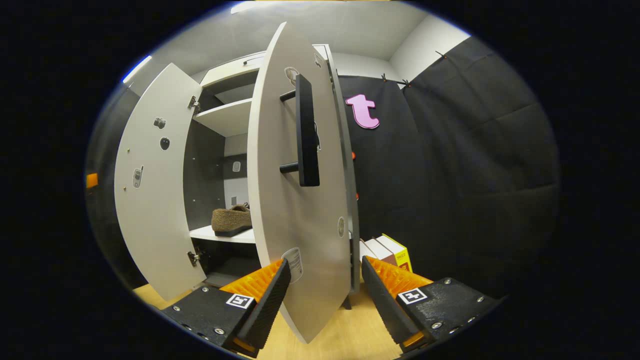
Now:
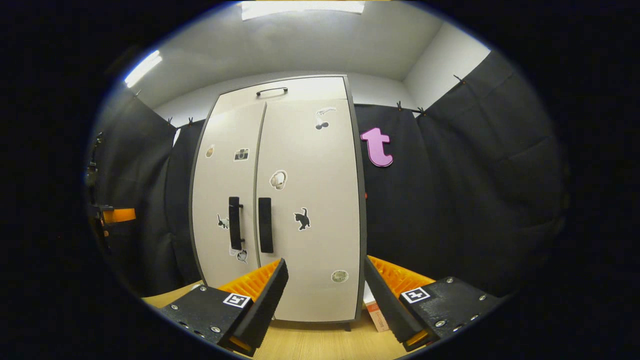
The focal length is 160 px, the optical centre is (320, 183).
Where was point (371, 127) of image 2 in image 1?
[356, 94]
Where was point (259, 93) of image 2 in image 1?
[246, 62]
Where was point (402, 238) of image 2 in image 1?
[395, 201]
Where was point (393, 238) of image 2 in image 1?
[385, 202]
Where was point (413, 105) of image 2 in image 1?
[398, 78]
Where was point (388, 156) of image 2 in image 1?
[374, 119]
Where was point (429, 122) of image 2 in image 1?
[414, 92]
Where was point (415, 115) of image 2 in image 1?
[400, 86]
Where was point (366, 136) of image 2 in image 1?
[351, 101]
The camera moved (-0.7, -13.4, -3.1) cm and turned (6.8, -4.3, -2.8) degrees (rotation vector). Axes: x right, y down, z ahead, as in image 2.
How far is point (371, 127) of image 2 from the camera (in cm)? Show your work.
Same point in image 1: (356, 94)
Lens distortion: too large to triangulate
Depth by eye ≈ 103.1 cm
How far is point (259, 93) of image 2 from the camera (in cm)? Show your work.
Same point in image 1: (246, 62)
Lens distortion: too large to triangulate
Depth by eye ≈ 54.2 cm
